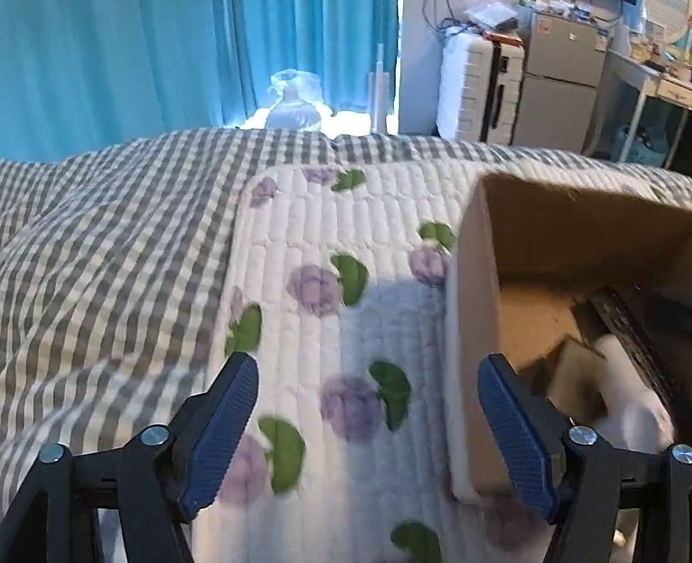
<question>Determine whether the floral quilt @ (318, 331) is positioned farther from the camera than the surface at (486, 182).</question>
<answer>yes</answer>
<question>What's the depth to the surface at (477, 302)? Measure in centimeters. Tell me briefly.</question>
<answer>In this image, the depth of the surface at (477, 302) is roughly 19.5 centimetres.</answer>
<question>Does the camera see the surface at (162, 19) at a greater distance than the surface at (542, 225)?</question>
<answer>yes</answer>
